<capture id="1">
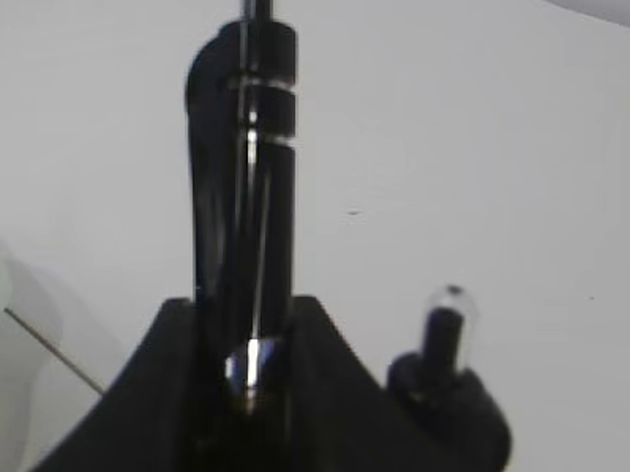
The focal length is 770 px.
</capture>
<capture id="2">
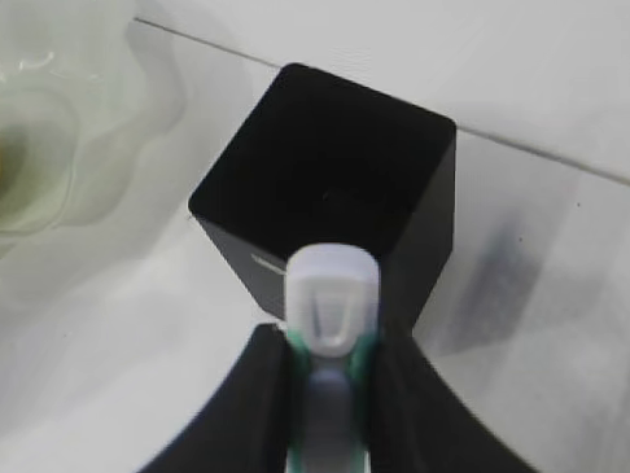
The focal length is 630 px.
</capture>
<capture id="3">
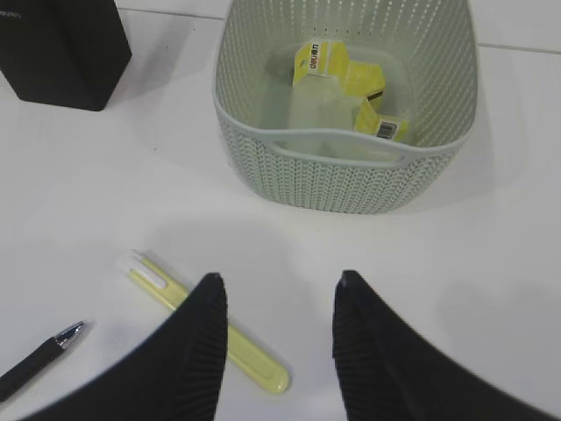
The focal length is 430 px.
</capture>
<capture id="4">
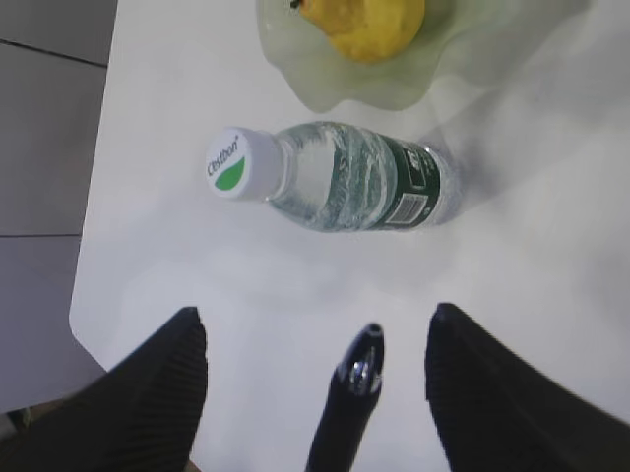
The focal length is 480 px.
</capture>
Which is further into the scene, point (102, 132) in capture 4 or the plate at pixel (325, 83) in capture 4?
Point (102, 132) in capture 4.
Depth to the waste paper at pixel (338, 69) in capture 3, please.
Approximately 0.365 meters.
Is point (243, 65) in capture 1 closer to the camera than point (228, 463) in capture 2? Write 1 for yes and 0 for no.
0
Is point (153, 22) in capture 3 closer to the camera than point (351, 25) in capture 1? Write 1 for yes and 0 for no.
1
